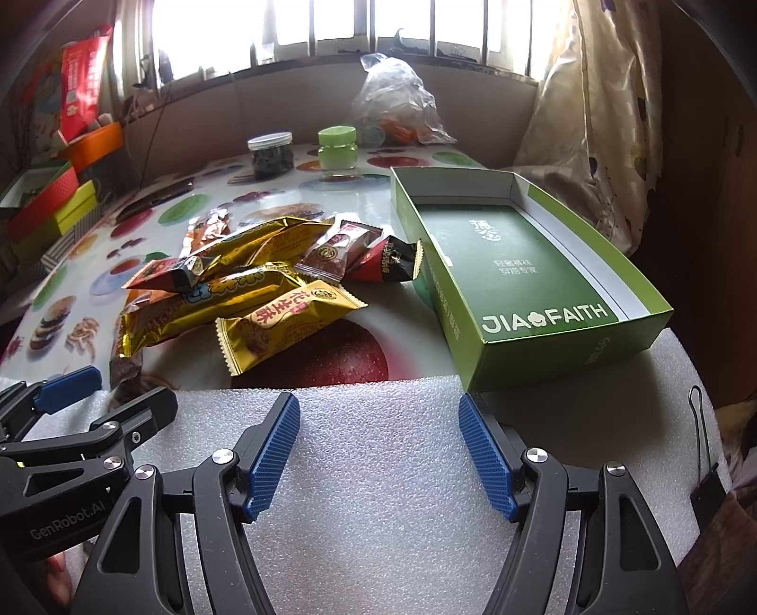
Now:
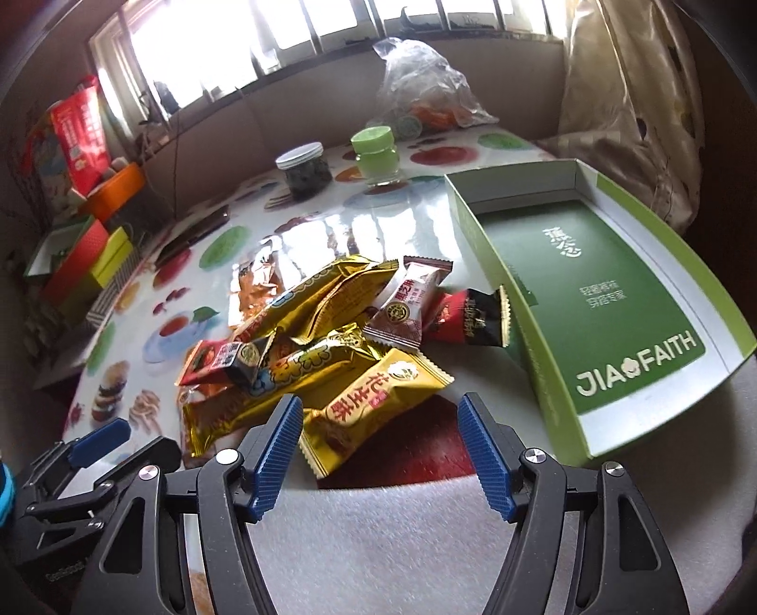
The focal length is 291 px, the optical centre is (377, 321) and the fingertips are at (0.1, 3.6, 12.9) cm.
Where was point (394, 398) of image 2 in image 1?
[313, 310]
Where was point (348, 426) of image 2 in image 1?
[268, 327]
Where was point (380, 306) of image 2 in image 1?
[313, 248]
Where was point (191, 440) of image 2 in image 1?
[123, 344]
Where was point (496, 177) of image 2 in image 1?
[437, 176]
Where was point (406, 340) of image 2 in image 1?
[330, 274]
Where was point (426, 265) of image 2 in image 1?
[358, 227]
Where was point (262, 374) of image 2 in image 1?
[201, 286]
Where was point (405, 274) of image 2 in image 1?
[339, 230]
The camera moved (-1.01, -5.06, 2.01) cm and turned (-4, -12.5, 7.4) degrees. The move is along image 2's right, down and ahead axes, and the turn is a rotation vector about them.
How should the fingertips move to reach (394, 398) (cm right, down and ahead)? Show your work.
In image 1: (313, 310)
Lens distortion: small
Corrected for the turn = (313, 310) rotated by (4, 12.5, -7.4) degrees = (375, 294)
Parallax in y = 294 - 398 = -104 px
Pixels from centre = 294 - 321 = -27 px
Depth = (focal length * move down - pixels from centre * move ahead) / parallax = (291 * (-5.06) - (-27) * 2.01) / (-104) = (-1472.46 - (-54.27)) / (-104) = -1418.19 / (-104) = 13.6 cm
Right of the camera = (x - centre x) * depth / focal length = (394 - 377) * 13.6 / 291 = 0.8 cm
Down from the camera = (y - centre y) * depth / focal length = (398 - 321) * 13.6 / 291 = 3.6 cm
From the fingertips = (right, down, depth) - fingertips = (0.8, 3.6, 13.6) - (0.1, 3.6, 12.9) = (0.7, 0.0, 0.7) cm
Between the fingers? maybe
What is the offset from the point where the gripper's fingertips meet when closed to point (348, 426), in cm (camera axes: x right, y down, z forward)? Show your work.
In image 1: (268, 327)
Lens distortion: small
Corrected for the turn = (268, 327) rotated by (4, 12.5, -7.4) degrees = (336, 316)
Parallax in y = 316 - 426 = -110 px
Pixels from centre = 316 - 321 = -5 px
Depth = (focal length * move down - pixels from centre * move ahead) / parallax = (291 * (-5.06) - (-5) * 2.01) / (-110) = (-1472.46 - (-10.05)) / (-110) = -1462.41 / (-110) = 13.3 cm
Right of the camera ~ -1.4 cm
Down from the camera ~ 5.0 cm
From the fingertips = (right, down, depth) - fingertips = (-1.4, 5.0, 13.3) - (0.1, 3.6, 12.9) = (-1.5, 1.4, 0.4) cm
Between the fingers? maybe
